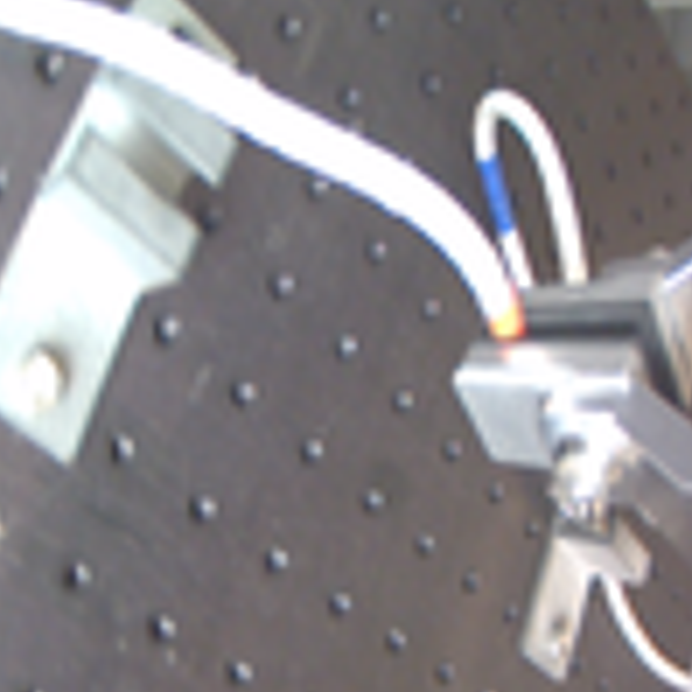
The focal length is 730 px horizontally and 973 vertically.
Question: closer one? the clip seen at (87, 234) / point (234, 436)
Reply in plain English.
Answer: The clip seen at (87, 234), I think.

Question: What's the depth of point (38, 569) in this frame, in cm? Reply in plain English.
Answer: Roughly 15.6 cm.

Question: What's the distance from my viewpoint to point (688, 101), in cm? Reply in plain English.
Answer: Close to 36.1 cm.

